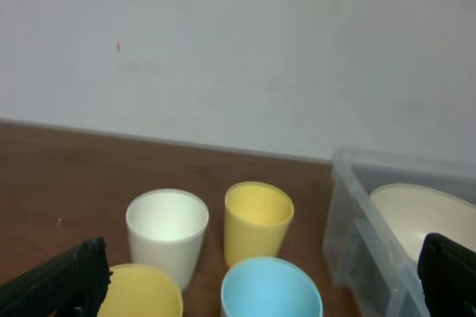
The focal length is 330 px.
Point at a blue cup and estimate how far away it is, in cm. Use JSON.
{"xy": [269, 290], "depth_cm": 28.4}
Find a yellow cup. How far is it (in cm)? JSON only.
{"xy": [247, 230], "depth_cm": 32.6}
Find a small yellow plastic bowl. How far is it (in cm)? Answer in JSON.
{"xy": [145, 295], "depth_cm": 25.3}
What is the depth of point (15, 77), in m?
0.59
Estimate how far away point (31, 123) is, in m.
0.61
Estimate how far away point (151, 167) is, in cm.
54.7
